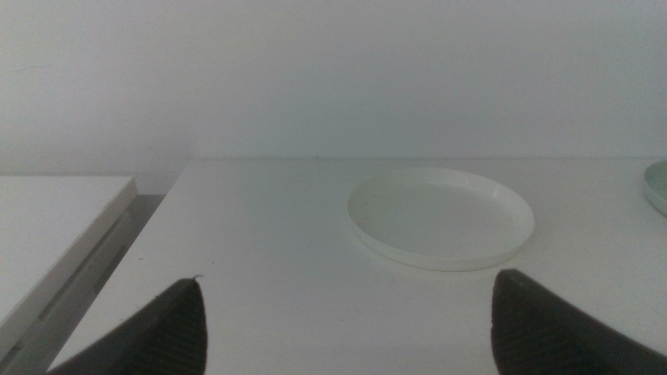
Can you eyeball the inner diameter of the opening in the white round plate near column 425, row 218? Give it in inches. 7 inches.
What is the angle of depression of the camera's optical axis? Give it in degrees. 27°.
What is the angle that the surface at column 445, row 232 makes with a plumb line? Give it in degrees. 90°.
